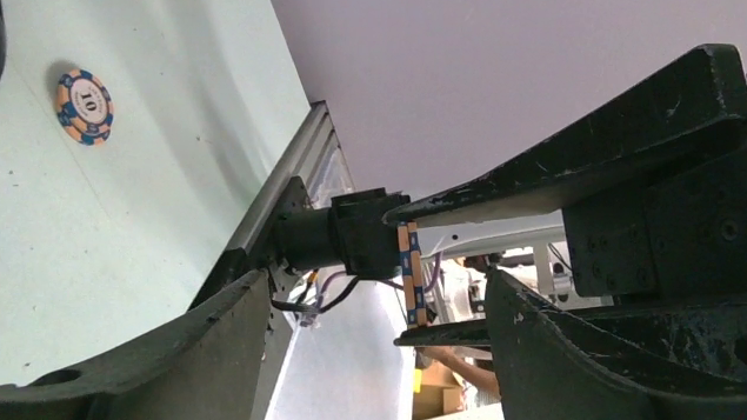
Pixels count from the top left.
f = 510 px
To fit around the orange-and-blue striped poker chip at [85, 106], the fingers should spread 3.6 cm.
